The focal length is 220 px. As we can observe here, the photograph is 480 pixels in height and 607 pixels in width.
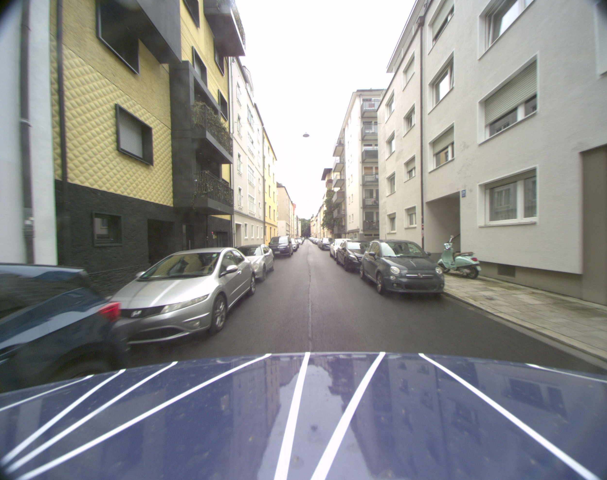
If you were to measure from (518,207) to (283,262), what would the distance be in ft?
40.5

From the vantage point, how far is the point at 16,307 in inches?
60.4

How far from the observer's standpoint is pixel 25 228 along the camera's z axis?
449 centimetres

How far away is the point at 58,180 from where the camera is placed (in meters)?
5.10

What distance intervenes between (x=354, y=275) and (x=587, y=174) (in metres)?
7.00

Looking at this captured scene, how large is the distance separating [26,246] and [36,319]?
4.62 metres

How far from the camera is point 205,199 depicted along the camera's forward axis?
9477mm

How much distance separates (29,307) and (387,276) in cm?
568

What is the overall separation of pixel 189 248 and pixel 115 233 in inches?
168

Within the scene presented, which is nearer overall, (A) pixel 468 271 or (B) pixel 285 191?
(A) pixel 468 271

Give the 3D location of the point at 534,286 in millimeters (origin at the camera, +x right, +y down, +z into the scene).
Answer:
(6051, 1219, 5645)

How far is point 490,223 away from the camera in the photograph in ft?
23.8

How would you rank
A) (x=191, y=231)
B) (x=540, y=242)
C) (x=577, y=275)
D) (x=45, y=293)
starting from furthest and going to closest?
(x=191, y=231)
(x=540, y=242)
(x=577, y=275)
(x=45, y=293)

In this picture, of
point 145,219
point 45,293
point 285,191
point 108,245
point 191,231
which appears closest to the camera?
point 45,293

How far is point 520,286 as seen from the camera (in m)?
6.05

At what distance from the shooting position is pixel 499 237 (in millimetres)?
6624

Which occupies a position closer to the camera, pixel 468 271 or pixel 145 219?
pixel 468 271

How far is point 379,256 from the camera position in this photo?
6.37 metres

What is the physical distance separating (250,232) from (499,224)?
61.8 ft

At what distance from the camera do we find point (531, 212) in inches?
245

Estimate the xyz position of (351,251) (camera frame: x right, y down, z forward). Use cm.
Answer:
(261, 63, 1191)

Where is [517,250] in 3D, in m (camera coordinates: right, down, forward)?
(5.98, 0.31, 6.05)
